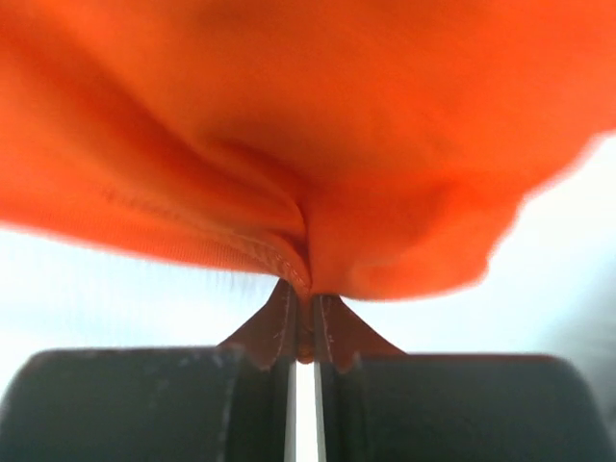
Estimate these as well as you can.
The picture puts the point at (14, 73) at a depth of 11.6 centimeters.
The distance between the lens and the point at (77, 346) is 17.4 centimeters.
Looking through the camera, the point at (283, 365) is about 6.1 centimeters away.
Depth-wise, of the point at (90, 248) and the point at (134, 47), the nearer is the point at (134, 47).
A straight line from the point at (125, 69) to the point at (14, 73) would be 3.3 centimeters long.
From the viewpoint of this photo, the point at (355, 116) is 13.2 centimeters away.
